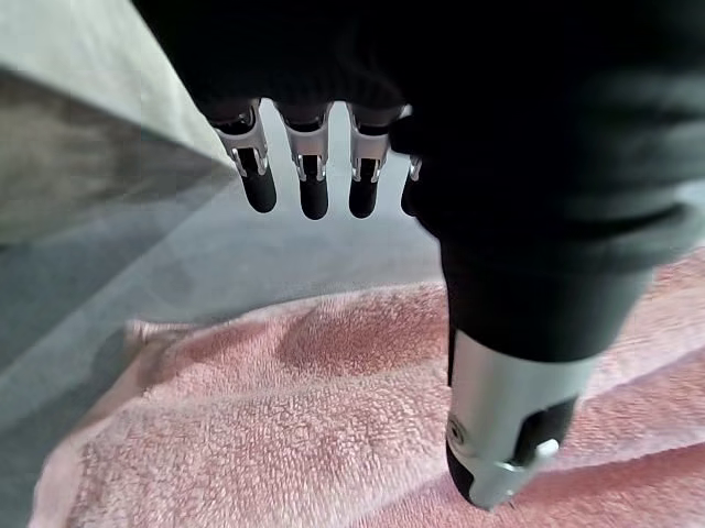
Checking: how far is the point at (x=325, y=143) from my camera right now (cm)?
14.6
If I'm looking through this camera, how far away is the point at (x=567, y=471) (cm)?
15.8
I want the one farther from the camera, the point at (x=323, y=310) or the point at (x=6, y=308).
point at (x=6, y=308)
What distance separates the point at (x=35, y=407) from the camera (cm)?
23.8
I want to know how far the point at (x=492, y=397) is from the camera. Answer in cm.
8.3
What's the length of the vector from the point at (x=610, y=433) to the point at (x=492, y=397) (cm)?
10.9
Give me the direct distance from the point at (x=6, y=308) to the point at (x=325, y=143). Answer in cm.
24.7
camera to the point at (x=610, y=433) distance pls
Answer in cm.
15.0
